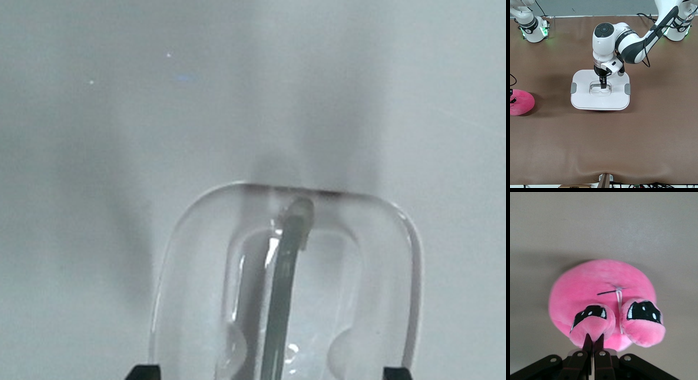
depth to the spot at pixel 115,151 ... 187mm
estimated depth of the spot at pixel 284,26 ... 178mm
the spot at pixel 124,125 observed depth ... 185mm
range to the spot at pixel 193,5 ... 175mm
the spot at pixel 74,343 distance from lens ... 203mm
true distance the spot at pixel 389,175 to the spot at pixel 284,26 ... 62mm
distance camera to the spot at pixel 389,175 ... 192mm
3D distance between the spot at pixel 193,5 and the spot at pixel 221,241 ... 78mm
